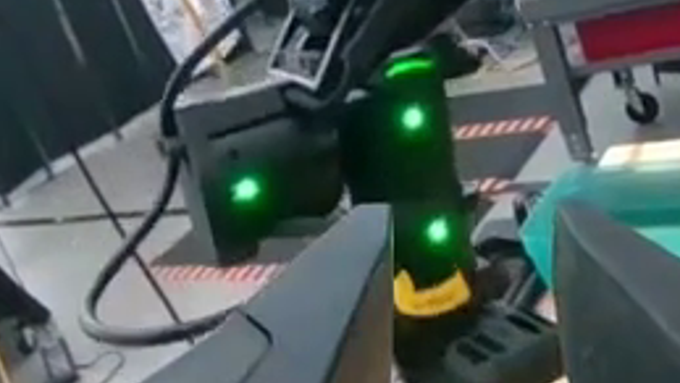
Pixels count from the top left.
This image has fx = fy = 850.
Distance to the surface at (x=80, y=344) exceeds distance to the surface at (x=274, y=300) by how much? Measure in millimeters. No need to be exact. 3047mm behind.
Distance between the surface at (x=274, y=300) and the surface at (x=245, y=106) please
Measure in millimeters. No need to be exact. The distance is about 304mm.
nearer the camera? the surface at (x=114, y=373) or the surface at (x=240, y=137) The surface at (x=240, y=137) is closest.
